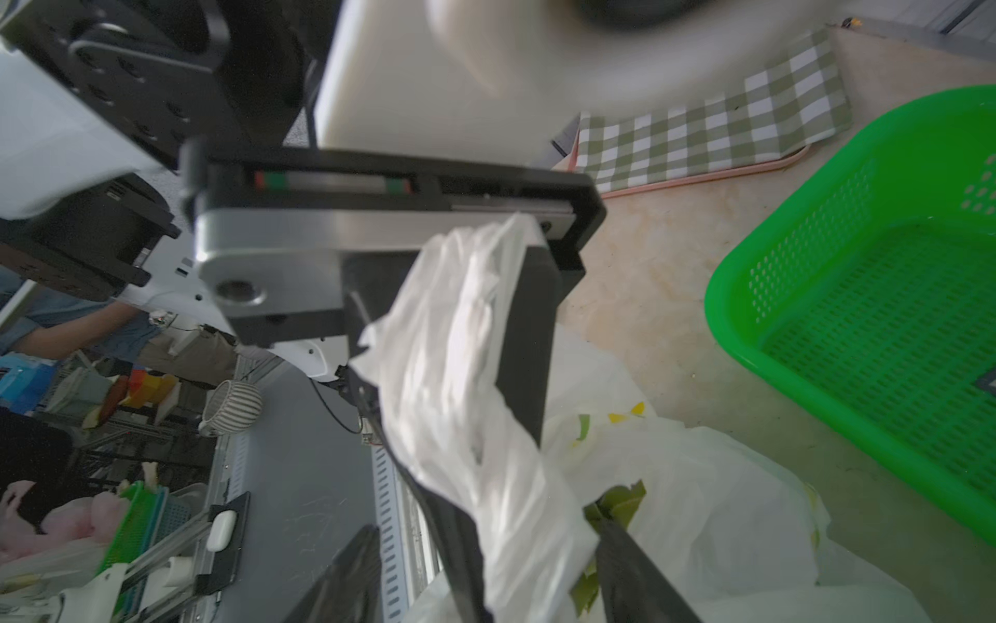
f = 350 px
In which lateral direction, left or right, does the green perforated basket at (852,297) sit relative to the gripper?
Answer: right
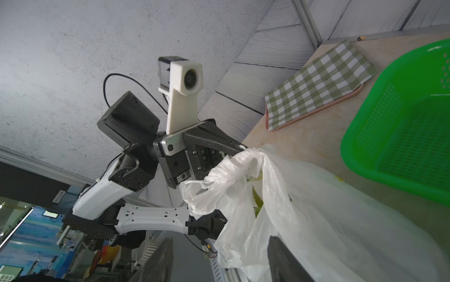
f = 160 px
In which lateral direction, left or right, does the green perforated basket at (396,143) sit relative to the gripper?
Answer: right
